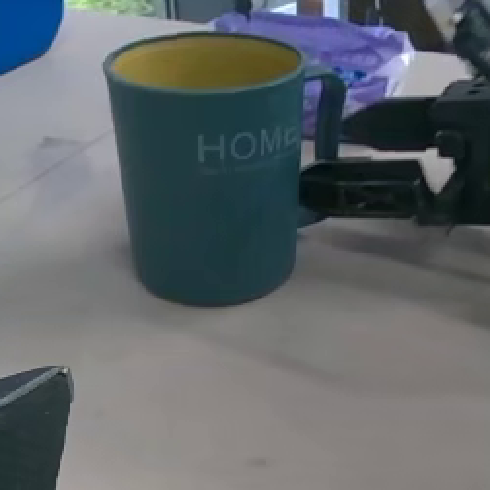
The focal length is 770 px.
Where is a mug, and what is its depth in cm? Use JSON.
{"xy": [207, 107], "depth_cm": 27.9}
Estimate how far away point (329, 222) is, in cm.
37.5
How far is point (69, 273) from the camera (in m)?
0.342
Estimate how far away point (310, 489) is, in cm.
23.5
